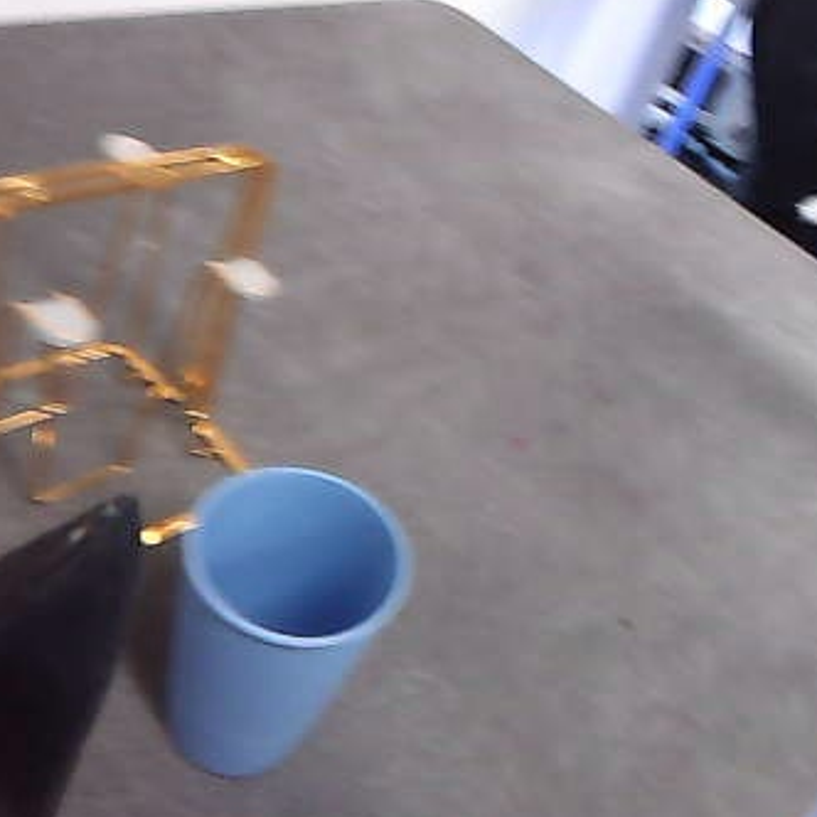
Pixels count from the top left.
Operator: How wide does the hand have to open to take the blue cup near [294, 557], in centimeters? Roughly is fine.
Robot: 7cm
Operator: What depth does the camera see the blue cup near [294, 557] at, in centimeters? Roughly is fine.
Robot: 47cm
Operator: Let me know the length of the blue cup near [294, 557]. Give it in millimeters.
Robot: 118mm
